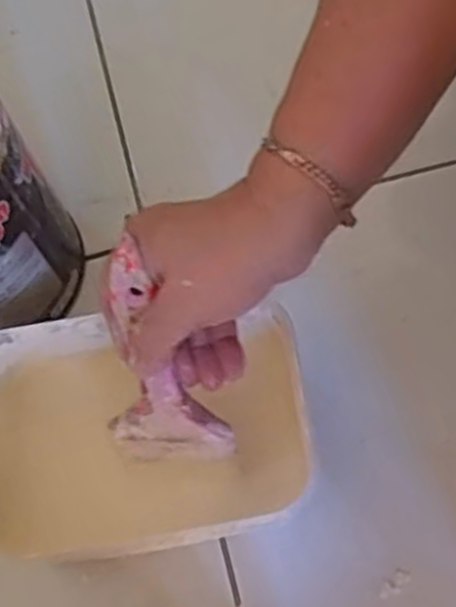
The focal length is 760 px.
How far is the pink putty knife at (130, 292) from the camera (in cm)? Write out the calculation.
Opposite edges: (120, 241), (230, 455)
Physical span across the view ~ 13.2 cm
Apparent span = sqrt((230 - 120)**2 + (455 - 241)**2) = 241 px
Depth = focal length * physical span / apparent span = 760 * 13.2 / 241 = 41.6 cm
